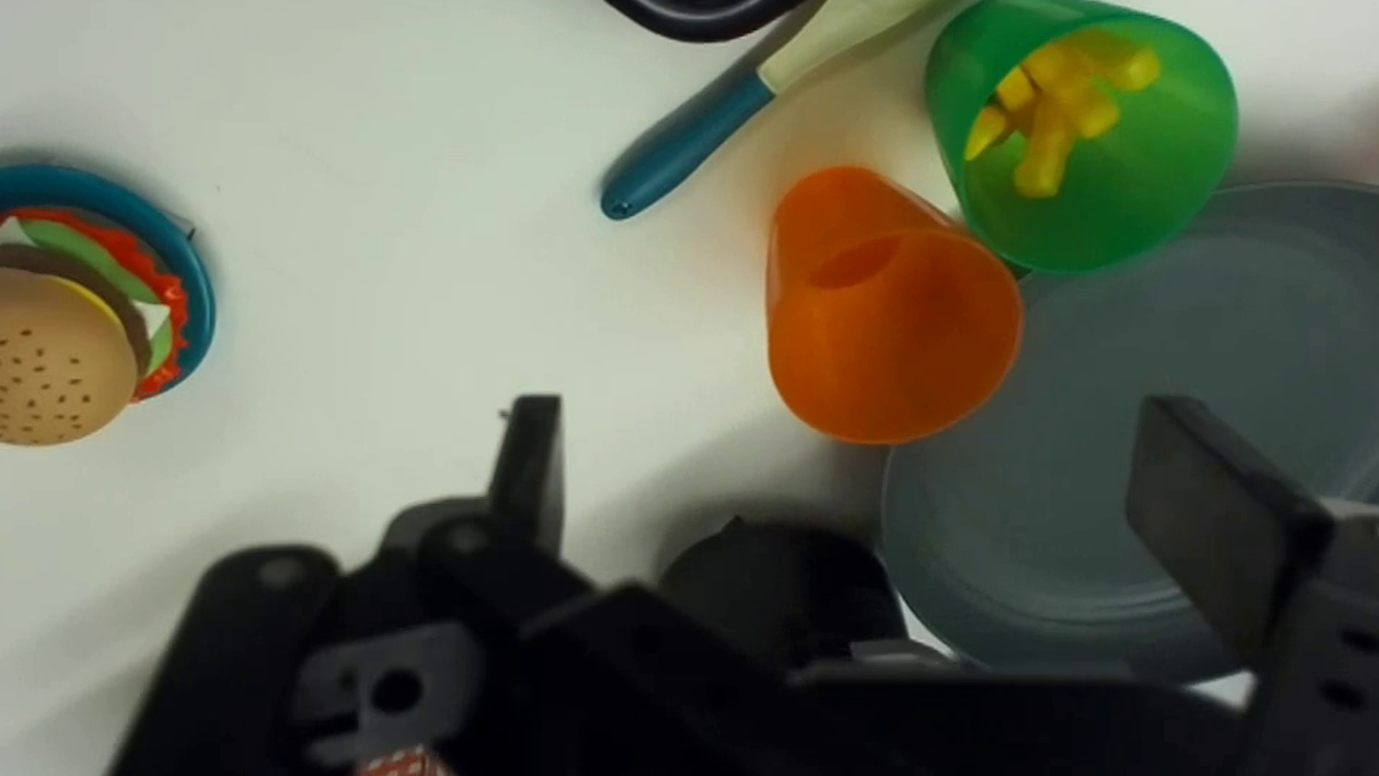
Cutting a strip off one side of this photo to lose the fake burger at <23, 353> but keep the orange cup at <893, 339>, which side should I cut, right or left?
Left.
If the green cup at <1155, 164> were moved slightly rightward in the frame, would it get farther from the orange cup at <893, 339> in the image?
Yes.
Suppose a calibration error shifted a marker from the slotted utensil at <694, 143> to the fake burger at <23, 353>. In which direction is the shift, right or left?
Left.
